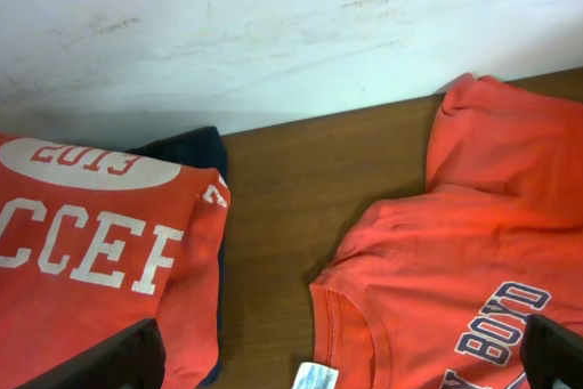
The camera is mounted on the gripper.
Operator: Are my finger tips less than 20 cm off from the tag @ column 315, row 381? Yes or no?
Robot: No
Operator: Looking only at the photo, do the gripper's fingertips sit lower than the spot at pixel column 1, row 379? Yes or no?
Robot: No
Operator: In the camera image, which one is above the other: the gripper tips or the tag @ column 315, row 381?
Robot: The gripper tips
